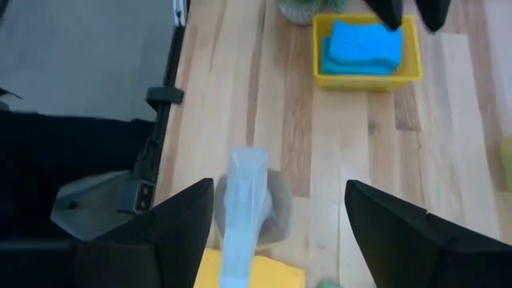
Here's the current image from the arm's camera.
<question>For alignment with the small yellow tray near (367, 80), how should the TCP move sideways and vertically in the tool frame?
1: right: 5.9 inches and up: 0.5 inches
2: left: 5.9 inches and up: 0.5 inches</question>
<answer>1</answer>
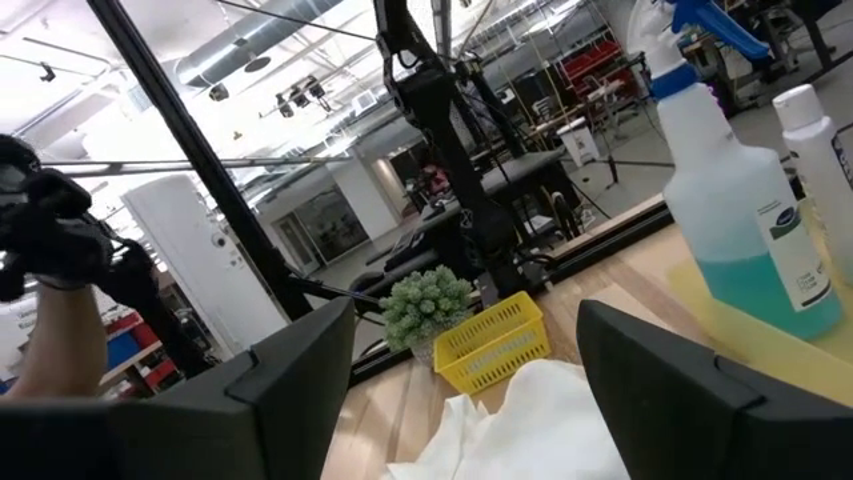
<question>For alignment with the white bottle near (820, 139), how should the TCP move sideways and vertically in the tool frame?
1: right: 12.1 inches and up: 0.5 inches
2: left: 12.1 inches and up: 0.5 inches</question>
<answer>1</answer>
